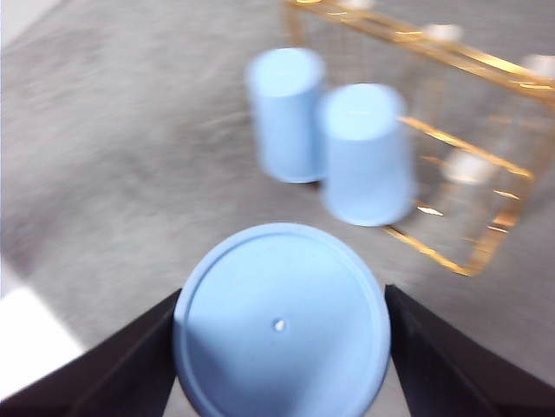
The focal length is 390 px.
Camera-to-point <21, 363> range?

about 415 millimeters

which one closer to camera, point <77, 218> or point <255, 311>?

point <255, 311>

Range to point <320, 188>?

about 437 millimeters

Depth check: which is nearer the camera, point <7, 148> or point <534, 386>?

point <534, 386>

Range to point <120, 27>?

about 645 millimeters

